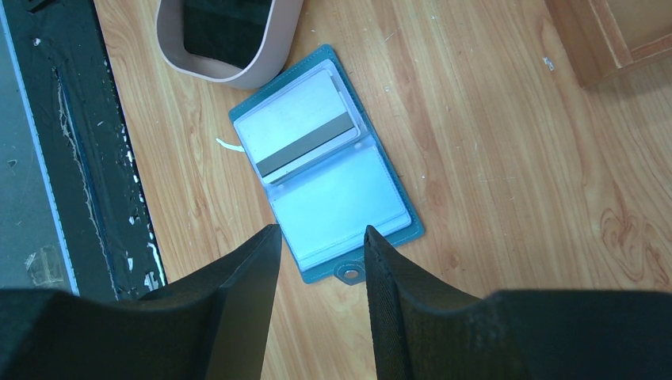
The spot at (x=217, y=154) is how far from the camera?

300mm from the camera.

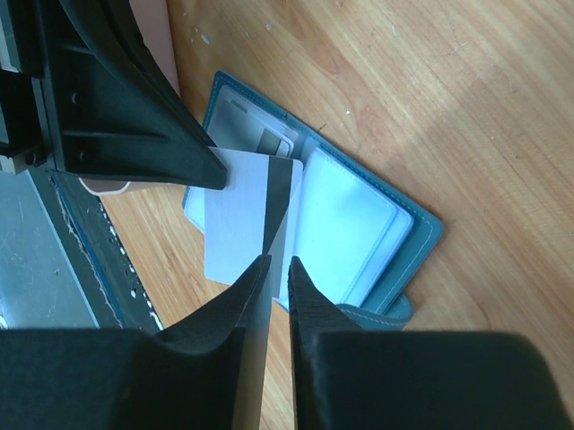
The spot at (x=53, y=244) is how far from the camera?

480mm from the camera.

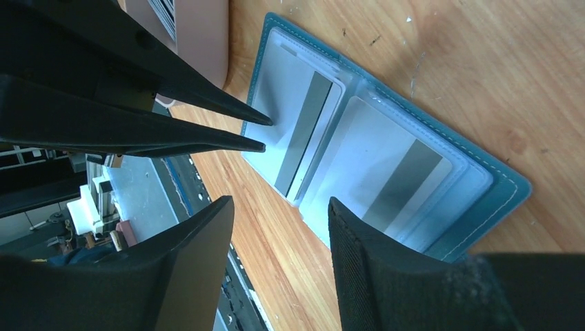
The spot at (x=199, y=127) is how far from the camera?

151mm from the camera.

